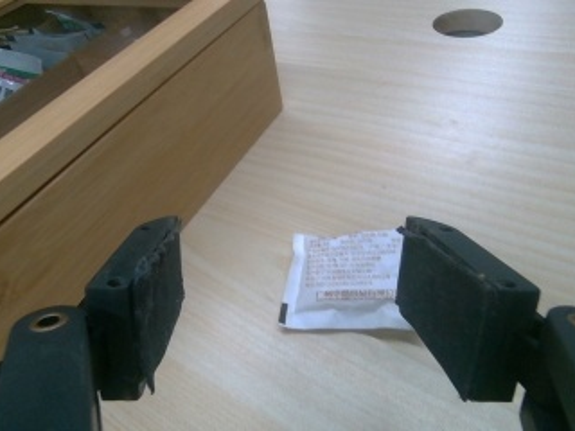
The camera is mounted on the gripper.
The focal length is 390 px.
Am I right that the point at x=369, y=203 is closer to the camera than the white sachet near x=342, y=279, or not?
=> no
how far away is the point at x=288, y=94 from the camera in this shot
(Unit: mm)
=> 288 millimeters
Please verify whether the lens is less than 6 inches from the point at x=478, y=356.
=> yes
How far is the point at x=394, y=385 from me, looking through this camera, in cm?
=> 15.1 centimeters
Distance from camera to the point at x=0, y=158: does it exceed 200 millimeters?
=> no
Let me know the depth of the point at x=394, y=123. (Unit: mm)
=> 251 millimeters
